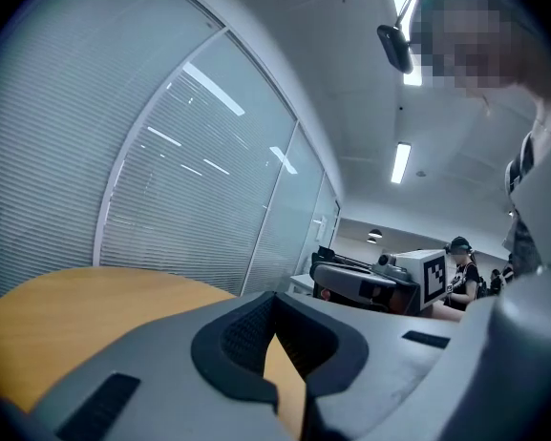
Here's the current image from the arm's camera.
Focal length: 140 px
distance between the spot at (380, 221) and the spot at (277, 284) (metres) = 3.29
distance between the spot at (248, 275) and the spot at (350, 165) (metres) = 3.62
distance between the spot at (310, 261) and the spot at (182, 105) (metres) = 2.72
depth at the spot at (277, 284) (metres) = 1.77
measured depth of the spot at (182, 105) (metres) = 0.57
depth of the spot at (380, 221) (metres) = 3.35
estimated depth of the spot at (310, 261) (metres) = 2.61
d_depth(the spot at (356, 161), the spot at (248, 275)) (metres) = 1.90
